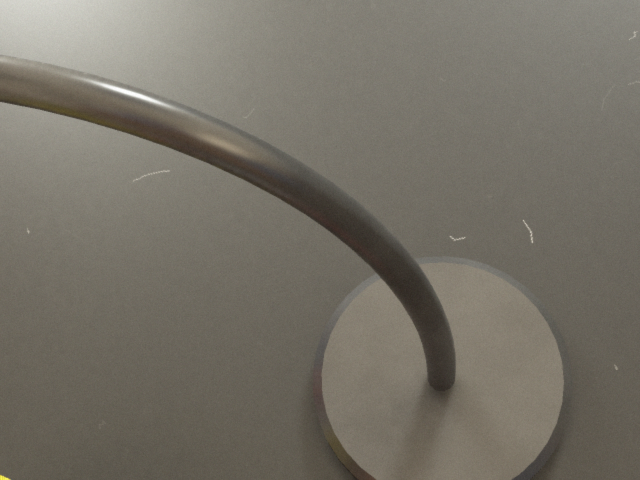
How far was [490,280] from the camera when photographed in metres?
0.66

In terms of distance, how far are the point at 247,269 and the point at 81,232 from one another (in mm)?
96

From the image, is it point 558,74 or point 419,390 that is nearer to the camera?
point 419,390

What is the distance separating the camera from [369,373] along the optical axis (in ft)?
2.13

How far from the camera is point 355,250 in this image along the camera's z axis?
0.45 meters

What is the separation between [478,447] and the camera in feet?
2.08

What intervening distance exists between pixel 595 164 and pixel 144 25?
0.892 ft

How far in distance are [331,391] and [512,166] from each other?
0.535ft

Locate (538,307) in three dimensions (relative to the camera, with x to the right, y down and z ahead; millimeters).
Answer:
(113, 35, 656)

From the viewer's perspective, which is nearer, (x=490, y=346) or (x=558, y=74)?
(x=490, y=346)

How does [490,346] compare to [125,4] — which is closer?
[490,346]

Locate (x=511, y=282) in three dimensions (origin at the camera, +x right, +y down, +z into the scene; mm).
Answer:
(100, 22, 662)

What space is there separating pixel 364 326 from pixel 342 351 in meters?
0.02

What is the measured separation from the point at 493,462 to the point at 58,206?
278 millimetres

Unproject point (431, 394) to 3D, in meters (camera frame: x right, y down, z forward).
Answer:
(0.057, 0.079, 0.645)

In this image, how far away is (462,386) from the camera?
0.65 metres

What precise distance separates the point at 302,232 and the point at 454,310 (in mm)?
97

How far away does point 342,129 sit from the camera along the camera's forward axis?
2.340ft

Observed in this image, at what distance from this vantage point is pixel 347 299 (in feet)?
2.19

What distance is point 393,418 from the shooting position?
2.108 ft

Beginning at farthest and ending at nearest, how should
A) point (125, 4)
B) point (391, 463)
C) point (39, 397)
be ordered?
point (125, 4), point (39, 397), point (391, 463)

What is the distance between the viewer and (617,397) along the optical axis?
656 millimetres

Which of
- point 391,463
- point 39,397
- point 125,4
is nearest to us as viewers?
point 391,463
